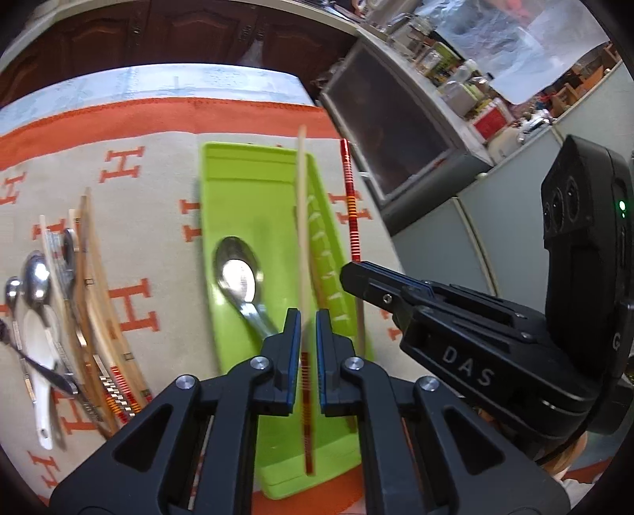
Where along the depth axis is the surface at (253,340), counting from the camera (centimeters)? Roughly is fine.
The estimated depth of the surface at (253,340) from the camera is 18 centimeters.
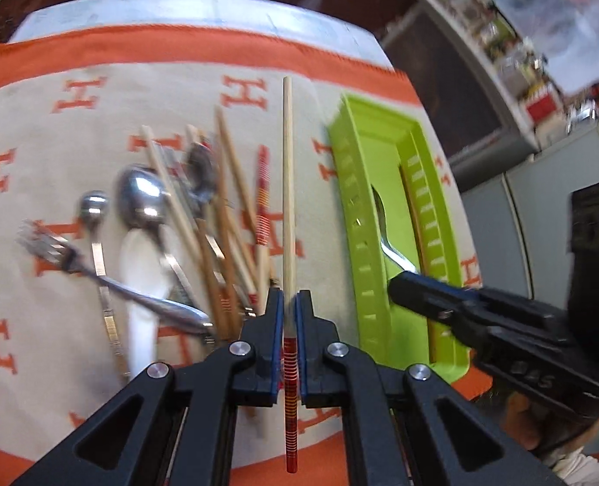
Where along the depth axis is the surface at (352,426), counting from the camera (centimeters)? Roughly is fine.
The estimated depth of the surface at (352,426) from the camera is 5 centimeters.
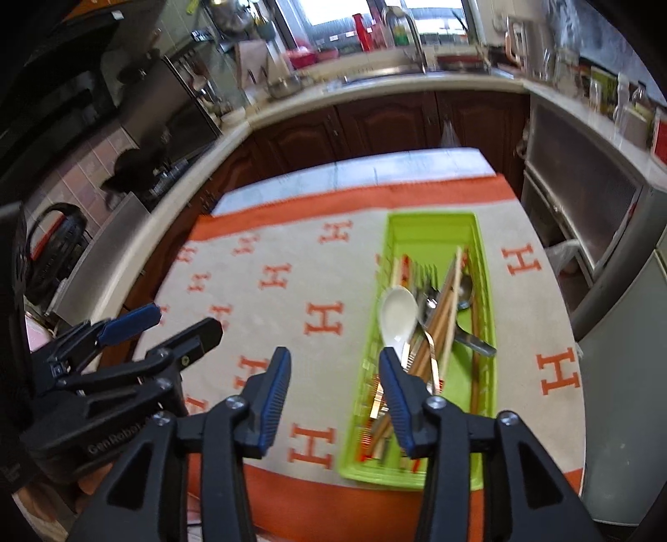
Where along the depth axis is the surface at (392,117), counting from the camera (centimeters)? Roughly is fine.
The estimated depth of the surface at (392,117) from the camera is 73 centimeters.
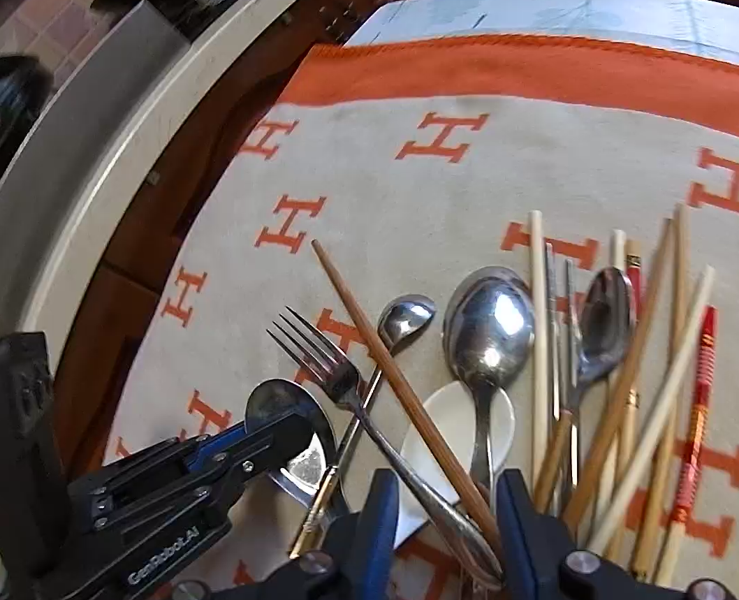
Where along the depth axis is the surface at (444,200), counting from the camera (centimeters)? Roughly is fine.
The estimated depth of the surface at (444,200) from the camera is 22 centimeters.
